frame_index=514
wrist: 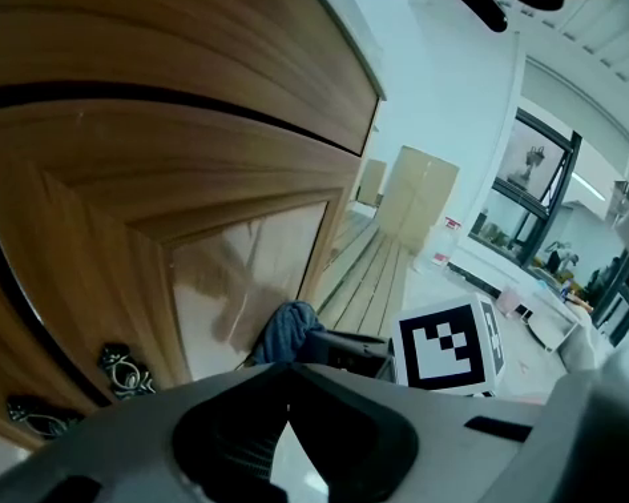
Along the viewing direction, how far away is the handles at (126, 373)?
About 2.2 inches
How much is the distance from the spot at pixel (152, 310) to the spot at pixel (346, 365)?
About 6.5 inches
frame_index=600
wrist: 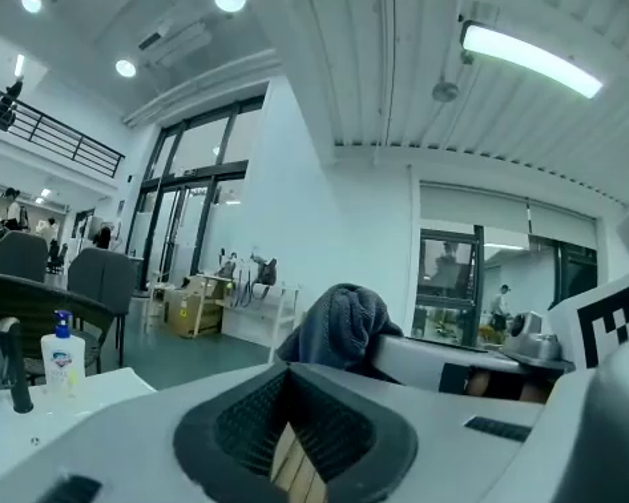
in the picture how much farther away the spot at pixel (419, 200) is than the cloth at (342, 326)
About 88.7 inches
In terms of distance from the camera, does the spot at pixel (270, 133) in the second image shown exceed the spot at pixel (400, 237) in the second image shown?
Yes
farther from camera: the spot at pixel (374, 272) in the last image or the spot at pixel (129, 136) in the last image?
The spot at pixel (129, 136) in the last image
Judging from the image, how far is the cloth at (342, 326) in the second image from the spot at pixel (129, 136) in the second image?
About 300.2 inches
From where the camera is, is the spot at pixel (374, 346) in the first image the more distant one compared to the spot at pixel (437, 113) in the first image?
No
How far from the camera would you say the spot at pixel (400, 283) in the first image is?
About 51.9 inches
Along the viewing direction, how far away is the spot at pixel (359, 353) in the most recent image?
About 4.9 inches
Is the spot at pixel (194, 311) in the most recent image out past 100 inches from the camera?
No
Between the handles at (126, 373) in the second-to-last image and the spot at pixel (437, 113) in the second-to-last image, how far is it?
About 99.8 inches
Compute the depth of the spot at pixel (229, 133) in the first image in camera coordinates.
About 2.6 inches
